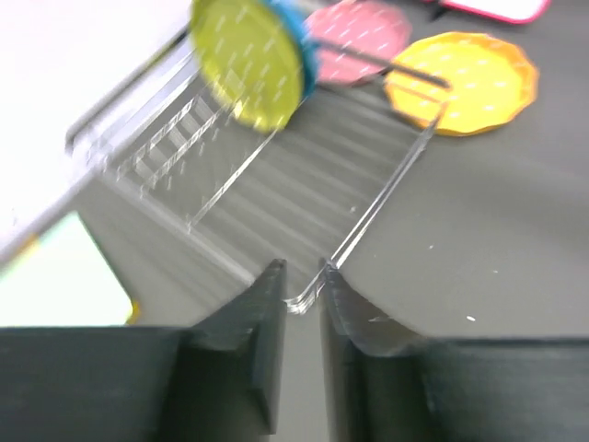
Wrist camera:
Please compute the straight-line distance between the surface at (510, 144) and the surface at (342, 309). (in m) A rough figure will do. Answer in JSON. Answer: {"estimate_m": 0.48}
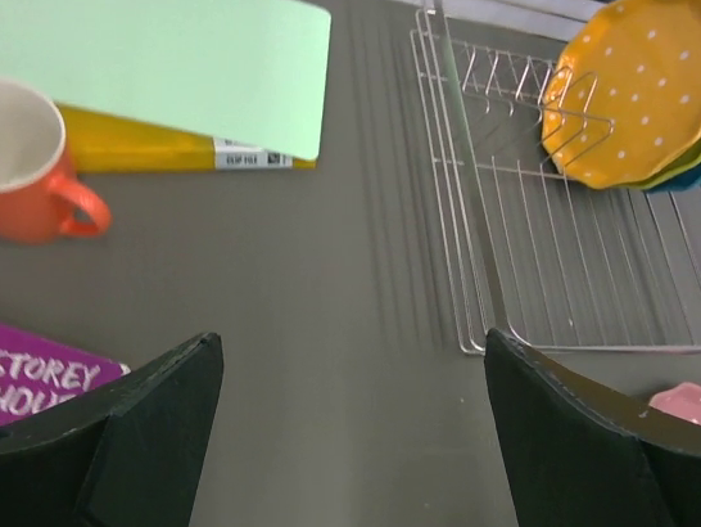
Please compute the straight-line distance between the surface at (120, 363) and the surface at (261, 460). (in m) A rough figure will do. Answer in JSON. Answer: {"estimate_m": 0.12}
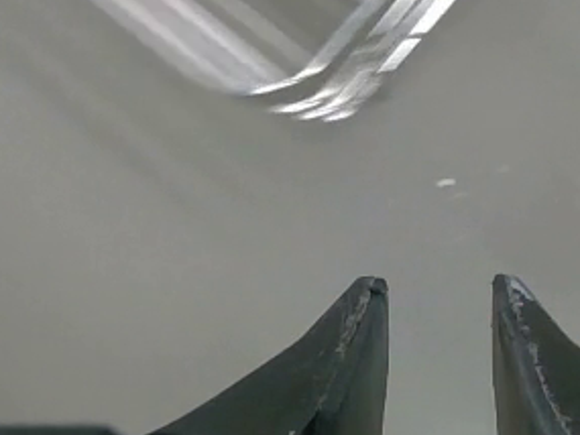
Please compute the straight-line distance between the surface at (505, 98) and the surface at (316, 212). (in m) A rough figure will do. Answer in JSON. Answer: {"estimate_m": 0.08}
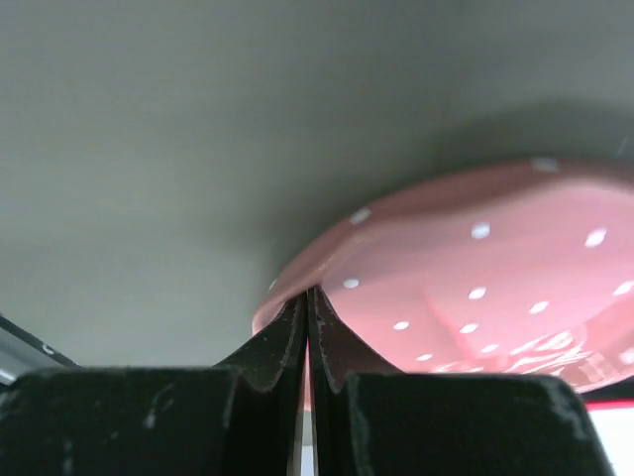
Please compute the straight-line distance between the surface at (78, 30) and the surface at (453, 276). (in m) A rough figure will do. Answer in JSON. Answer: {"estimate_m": 0.14}
